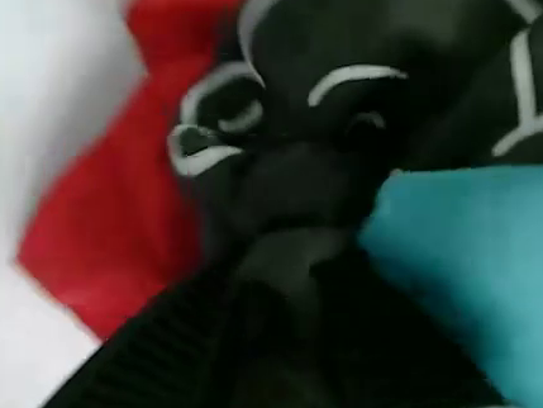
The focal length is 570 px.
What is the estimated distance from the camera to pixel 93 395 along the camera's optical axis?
0.088m

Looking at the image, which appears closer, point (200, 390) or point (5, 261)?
point (200, 390)

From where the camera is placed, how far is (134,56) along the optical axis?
0.588ft

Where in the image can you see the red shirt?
(113, 202)

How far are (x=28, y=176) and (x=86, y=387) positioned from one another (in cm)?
12.1

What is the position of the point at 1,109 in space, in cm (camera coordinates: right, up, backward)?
(-8.5, 3.0, -18.6)

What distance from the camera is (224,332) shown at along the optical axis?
10.4 centimetres

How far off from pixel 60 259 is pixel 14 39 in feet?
0.234

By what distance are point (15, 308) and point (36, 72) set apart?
0.081 meters

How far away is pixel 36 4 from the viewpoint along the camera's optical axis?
0.579ft

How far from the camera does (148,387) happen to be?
0.295ft

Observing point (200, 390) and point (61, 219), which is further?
point (61, 219)

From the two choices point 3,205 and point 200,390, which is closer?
point 200,390

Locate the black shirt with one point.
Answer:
[448, 13]

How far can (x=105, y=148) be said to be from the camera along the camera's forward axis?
0.187 metres

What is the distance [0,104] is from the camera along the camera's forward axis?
18.6 cm

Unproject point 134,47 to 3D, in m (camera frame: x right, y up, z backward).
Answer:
(-0.042, 0.049, -0.179)

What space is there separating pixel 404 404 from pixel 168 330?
0.139 feet

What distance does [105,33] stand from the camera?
0.177 m
